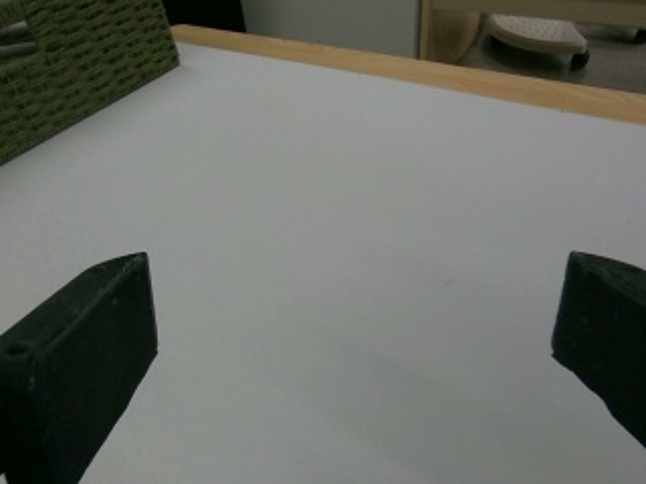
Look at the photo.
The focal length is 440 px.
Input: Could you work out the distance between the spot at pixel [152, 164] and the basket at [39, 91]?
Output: approximately 14.5 centimetres
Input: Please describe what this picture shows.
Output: The picture shows a white tabletop with a light wooden edge, part of a green woven basket at the upper left, and two dark gripper fingers in the foreground.
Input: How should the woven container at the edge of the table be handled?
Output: It should be grasped gently by its rim or handle so that the woven material is not crushed or torn.
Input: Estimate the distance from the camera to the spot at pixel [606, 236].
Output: approximately 27.0 centimetres
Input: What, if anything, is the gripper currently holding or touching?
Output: The gripper is open and does not appear to be holding or touching anything.
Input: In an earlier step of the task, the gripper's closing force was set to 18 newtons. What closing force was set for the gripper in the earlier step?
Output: 18 newtons
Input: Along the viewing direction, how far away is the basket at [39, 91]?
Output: approximately 40.7 centimetres
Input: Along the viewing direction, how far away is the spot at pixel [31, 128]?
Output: approximately 41.1 centimetres
